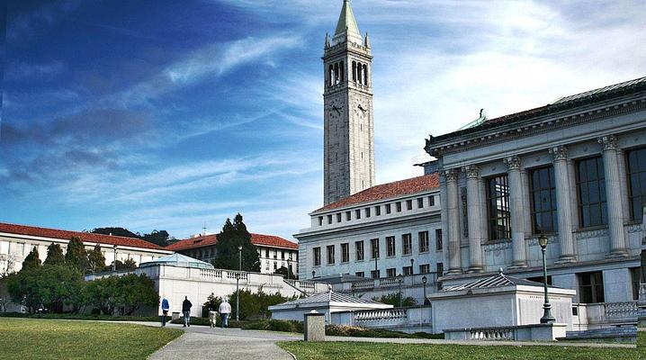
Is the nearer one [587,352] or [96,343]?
[587,352]

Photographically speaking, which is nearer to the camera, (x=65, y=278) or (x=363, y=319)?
(x=363, y=319)

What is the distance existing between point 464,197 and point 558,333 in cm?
3534

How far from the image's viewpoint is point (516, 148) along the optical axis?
6144 centimetres

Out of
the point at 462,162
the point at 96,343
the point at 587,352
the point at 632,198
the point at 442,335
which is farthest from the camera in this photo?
the point at 462,162

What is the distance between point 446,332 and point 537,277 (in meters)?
27.1

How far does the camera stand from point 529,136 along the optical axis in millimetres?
60875

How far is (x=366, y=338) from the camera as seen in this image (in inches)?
1272

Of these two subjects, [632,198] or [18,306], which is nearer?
[632,198]

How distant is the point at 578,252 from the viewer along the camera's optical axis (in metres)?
57.0

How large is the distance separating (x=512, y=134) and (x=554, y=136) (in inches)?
146

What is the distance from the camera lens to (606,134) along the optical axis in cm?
5591

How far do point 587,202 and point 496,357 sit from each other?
4036cm

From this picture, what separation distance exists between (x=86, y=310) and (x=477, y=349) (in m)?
50.9

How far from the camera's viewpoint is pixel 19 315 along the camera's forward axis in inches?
2466

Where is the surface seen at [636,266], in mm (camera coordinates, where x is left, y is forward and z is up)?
(-21418, 52781, -5931)

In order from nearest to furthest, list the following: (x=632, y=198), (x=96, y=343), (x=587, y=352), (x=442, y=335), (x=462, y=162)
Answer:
(x=587, y=352) → (x=96, y=343) → (x=442, y=335) → (x=632, y=198) → (x=462, y=162)

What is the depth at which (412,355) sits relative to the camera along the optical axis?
21219 mm

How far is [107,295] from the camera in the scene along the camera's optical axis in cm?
6394

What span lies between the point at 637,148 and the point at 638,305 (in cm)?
1762

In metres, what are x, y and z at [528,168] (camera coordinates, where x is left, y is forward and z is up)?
(-16.40, 61.62, 0.90)

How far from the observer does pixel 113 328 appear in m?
37.8

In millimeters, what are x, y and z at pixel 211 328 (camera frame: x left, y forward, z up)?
(6148, 42750, -8188)
